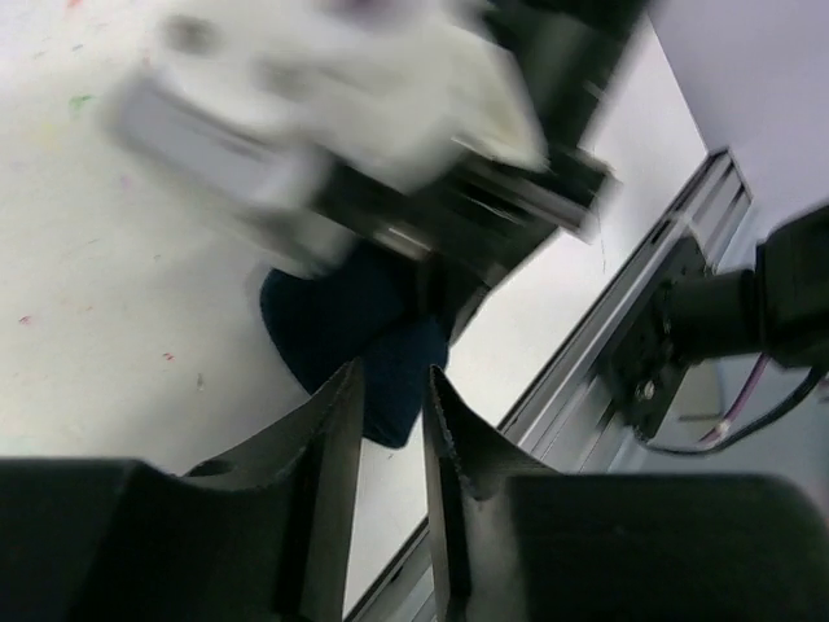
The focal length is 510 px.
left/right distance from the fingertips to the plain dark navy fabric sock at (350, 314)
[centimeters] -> Left 2.1 cm
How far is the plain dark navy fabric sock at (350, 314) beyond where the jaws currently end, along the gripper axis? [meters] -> About 0.052 m
